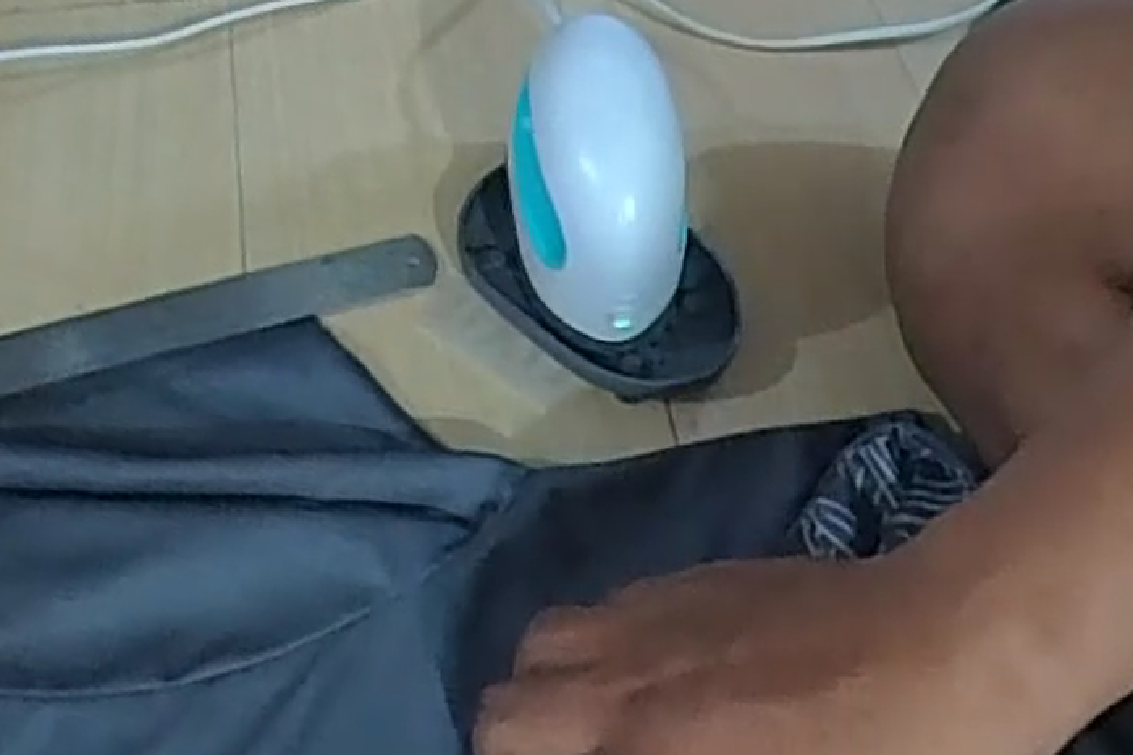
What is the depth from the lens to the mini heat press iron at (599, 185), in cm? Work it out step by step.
Edges: (570, 17), (692, 396)
True size across the line of sight ≈ 14.0 cm
Apparent size = √((692 − 570)² + (396 − 17)²) = 398 px
Focal length ≈ 1260 px
Distance = focal length × true size ÷ apparent size = 1260 × 14.0 ÷ 398 = 44.3 cm
